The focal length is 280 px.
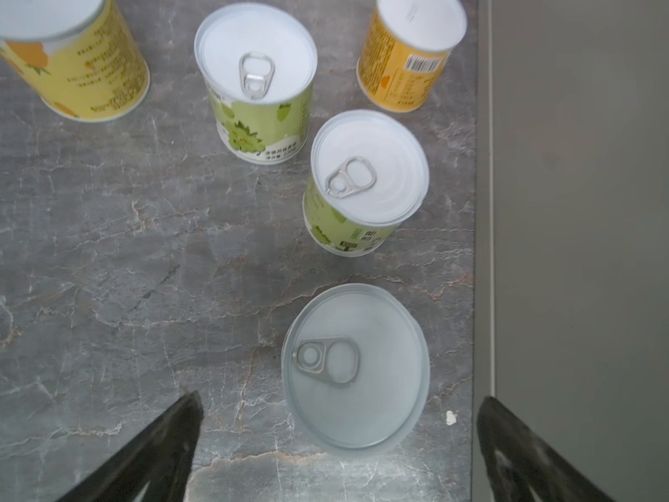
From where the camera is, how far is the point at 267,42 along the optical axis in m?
0.181

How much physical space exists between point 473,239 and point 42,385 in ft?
1.023

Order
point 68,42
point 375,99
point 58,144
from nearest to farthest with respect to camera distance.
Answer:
1. point 68,42
2. point 58,144
3. point 375,99

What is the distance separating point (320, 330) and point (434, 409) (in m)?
0.119

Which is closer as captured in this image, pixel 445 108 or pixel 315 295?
pixel 315 295

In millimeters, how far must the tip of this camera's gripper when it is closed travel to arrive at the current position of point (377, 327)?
56

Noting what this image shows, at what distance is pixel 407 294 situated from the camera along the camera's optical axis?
0.719 ft

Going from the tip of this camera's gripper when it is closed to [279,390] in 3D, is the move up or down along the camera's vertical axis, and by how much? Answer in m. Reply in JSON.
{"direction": "down", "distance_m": 0.036}

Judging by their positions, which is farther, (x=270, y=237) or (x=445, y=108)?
(x=445, y=108)

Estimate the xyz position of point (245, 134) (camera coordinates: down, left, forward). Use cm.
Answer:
(-7.6, 6.1, 19.3)

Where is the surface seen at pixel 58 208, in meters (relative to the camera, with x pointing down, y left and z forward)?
(-0.027, 0.184, 0.188)

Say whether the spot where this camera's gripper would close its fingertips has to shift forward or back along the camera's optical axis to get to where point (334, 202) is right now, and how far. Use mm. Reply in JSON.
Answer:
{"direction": "forward", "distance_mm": 66}

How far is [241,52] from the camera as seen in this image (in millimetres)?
176

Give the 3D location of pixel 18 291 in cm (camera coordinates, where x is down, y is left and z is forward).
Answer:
(2.3, 19.2, 17.2)

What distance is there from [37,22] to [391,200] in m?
0.217

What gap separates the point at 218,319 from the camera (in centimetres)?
18.9

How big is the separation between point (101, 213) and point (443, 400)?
27.0cm

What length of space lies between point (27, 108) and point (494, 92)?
381 millimetres

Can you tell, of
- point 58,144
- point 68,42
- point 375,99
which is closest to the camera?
point 68,42

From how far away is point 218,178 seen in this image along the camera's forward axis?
0.703 ft

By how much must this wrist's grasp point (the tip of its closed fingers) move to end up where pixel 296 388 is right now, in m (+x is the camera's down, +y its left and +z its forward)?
(0.011, 0.018, 0.039)

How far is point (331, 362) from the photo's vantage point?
0.452ft

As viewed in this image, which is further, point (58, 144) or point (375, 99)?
point (375, 99)

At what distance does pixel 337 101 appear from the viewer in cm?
25.4

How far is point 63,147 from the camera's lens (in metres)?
0.199

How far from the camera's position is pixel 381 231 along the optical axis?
17.1 centimetres

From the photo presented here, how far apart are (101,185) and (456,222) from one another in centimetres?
27.5
